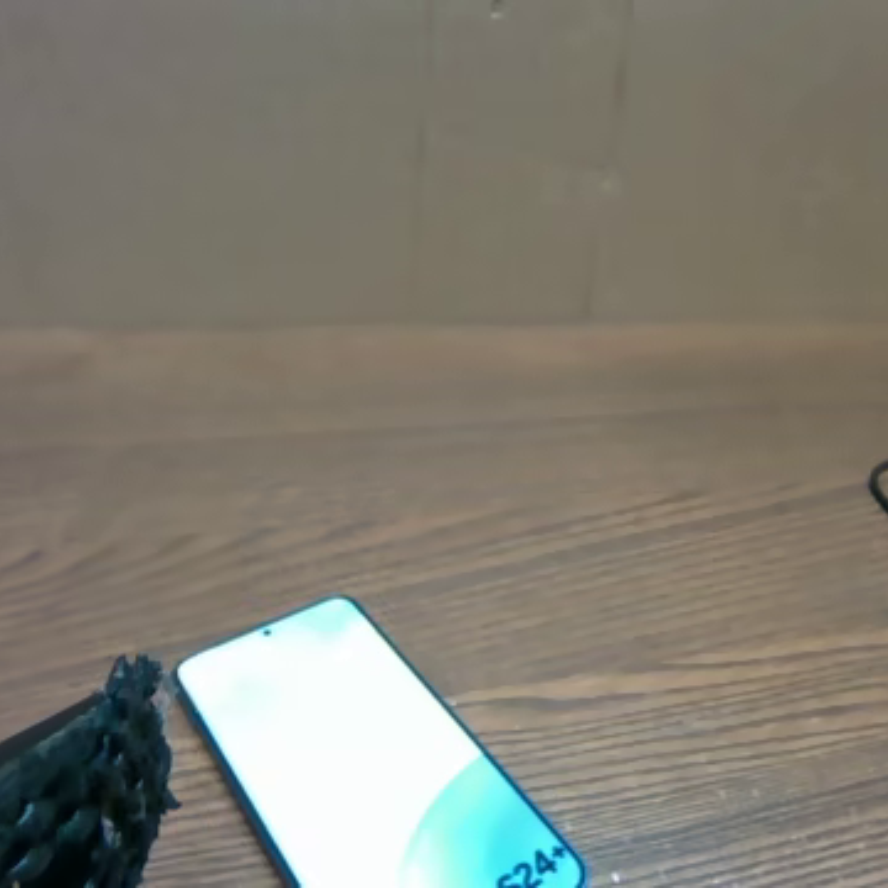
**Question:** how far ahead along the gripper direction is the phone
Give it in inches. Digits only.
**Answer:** 4.4

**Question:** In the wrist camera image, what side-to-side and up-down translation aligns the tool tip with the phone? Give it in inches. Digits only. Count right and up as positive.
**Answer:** -2.1, -5.8

